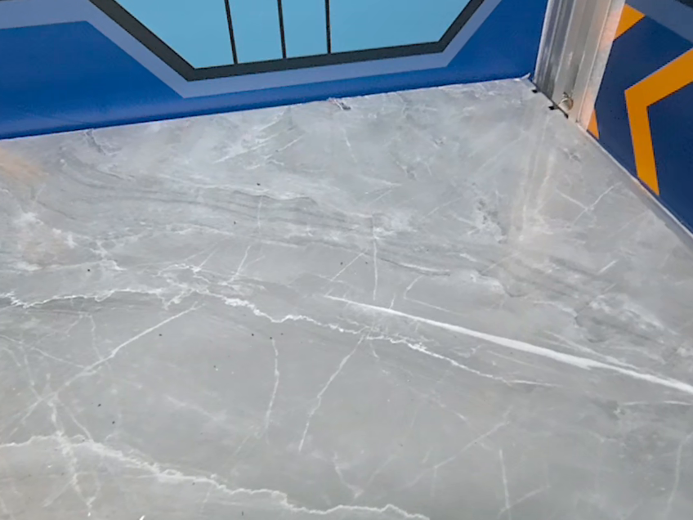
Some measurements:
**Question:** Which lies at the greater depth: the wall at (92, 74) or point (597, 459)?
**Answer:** The wall at (92, 74).

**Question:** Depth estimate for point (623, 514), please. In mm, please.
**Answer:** 183 millimetres.

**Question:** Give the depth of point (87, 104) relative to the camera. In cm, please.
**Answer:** 43.4 centimetres.

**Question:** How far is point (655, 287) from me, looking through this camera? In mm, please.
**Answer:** 268 millimetres.

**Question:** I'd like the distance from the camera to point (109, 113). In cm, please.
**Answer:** 44.1 centimetres.

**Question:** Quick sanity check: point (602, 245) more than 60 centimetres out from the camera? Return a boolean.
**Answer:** False

